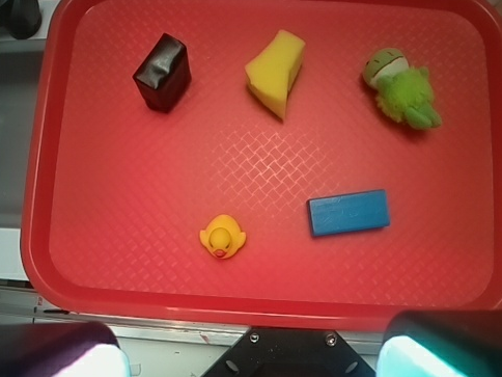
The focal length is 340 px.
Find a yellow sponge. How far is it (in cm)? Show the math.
Location: (277, 73)
Endpoints: (261, 103), (284, 30)
Apparent size = sqrt((284 - 261)^2 + (103 - 30)^2) = 77 px
Real size: about 6.2 cm
Distance = focal length * real size / apparent size = 340 * 6.2 / 77 = 27.4 cm
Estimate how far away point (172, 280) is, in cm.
28.3
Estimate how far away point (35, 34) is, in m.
0.32
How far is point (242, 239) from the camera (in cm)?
27.0
